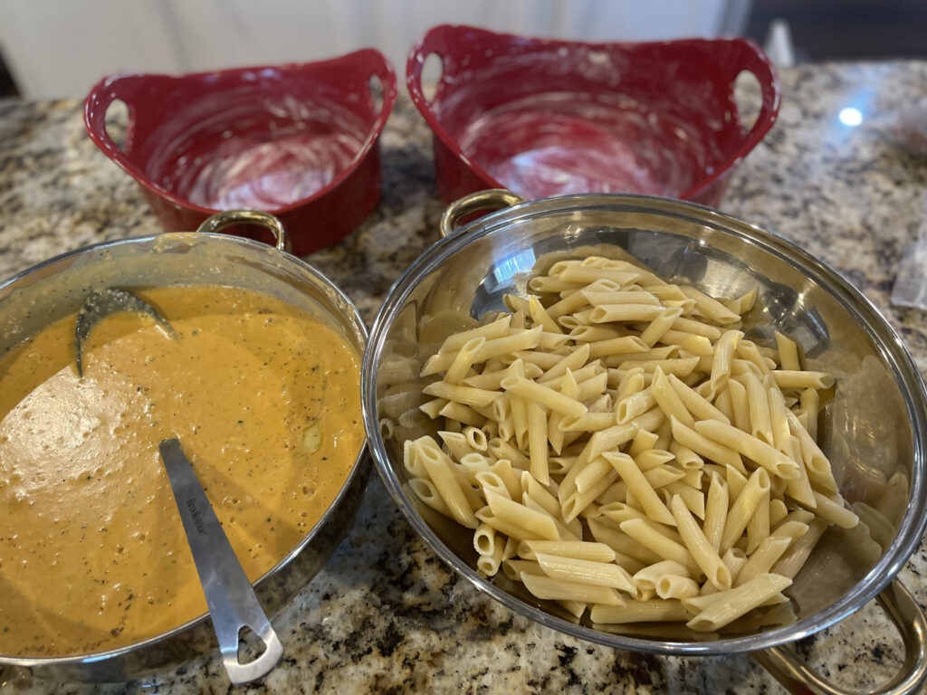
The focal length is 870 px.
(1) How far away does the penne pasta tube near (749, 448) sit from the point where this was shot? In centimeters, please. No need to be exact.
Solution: 42
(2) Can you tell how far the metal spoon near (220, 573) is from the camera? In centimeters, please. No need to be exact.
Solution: 38
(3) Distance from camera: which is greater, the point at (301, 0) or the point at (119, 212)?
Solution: point at (301, 0)
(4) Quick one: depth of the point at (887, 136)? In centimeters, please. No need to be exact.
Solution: 69
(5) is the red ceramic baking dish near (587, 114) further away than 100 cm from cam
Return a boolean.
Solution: false
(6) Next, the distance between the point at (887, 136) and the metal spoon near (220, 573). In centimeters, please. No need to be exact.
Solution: 60
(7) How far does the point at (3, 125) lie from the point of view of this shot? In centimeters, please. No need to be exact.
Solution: 71
